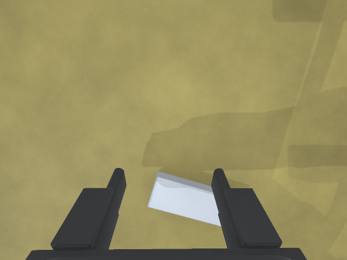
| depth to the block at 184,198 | 13.4 cm |
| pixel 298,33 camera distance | 14.1 cm |
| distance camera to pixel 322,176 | 15.6 cm |
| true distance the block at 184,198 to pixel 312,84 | 15.9 cm |
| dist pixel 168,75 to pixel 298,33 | 12.3 cm |
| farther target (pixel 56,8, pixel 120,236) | pixel 120,236 |
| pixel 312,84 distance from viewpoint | 14.6 cm |
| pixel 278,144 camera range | 15.0 cm |
